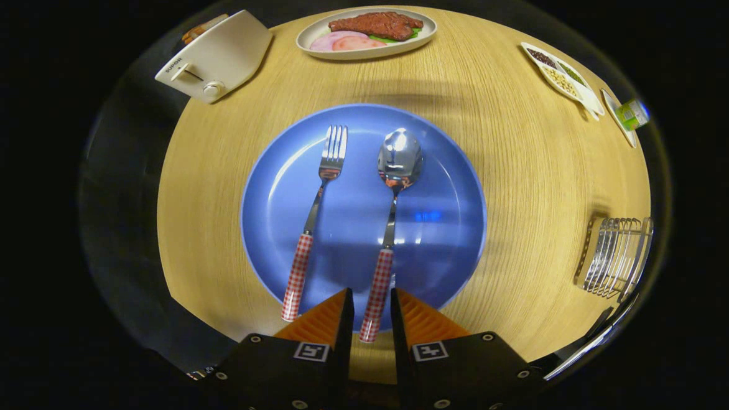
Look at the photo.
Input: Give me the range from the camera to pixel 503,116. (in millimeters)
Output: 154 mm
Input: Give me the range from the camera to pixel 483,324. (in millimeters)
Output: 146 mm
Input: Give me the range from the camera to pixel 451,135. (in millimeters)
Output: 166 mm
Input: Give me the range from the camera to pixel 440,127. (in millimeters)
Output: 169 mm
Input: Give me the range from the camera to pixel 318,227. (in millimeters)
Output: 179 mm
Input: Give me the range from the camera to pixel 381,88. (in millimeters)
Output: 183 mm
